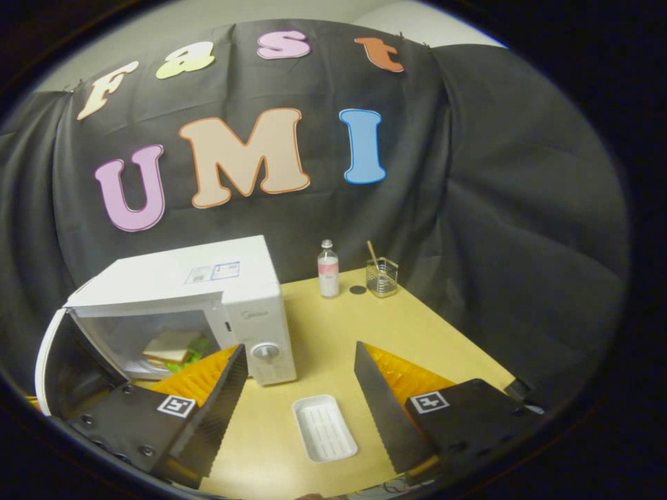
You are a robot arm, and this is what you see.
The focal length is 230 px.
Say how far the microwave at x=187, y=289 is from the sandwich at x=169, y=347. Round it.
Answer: Around 19 centimetres.
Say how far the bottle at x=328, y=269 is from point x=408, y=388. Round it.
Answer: Around 53 centimetres.
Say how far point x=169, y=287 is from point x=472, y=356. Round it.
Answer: Around 61 centimetres.
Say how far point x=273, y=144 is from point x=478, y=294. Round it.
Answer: Around 97 centimetres.
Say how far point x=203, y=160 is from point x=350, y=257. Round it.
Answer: Around 60 centimetres.
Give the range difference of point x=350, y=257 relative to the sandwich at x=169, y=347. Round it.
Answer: Something like 49 centimetres.
